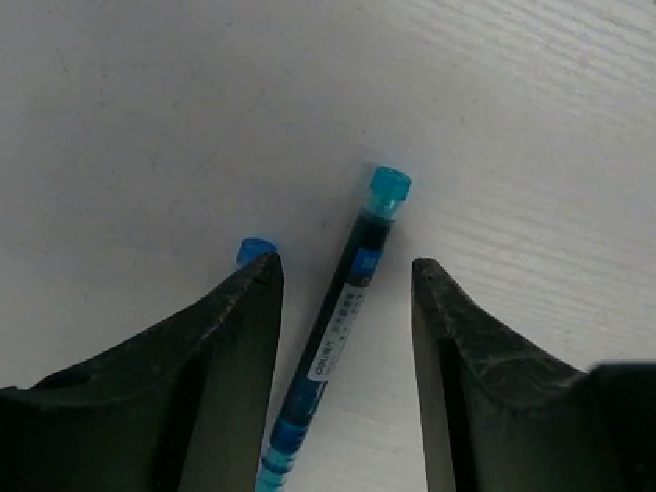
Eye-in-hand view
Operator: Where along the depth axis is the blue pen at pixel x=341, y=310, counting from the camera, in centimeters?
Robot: Around 16.0 centimeters.
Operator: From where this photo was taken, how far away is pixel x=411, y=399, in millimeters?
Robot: The depth is 177 millimeters.
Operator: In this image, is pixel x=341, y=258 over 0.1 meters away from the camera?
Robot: Yep
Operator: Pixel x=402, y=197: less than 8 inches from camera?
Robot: Yep
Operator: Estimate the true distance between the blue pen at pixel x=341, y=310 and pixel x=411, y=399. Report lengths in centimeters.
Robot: Straight line: 3.8 centimeters.
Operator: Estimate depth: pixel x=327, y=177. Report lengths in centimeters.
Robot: Somewhere near 15.1 centimeters.
